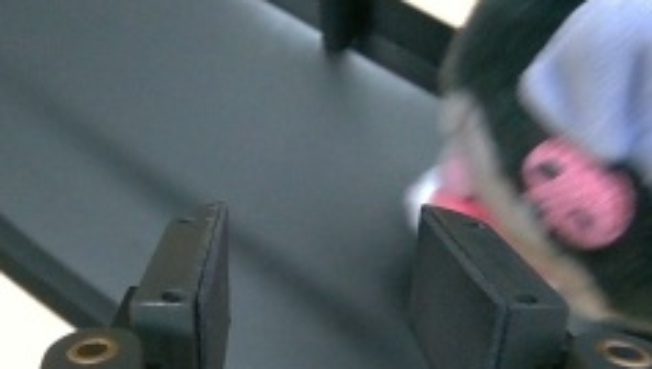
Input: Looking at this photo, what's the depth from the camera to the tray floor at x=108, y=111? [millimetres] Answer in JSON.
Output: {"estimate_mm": 237}
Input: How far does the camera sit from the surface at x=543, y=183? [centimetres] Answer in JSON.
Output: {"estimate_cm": 11.5}
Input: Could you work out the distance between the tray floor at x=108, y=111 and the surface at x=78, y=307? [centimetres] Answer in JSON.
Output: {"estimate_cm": 7.9}
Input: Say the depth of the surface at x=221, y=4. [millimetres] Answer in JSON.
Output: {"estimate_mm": 247}
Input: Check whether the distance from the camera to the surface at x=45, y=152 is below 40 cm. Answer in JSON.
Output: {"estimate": true}
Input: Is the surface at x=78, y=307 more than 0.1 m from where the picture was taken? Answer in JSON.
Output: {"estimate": true}
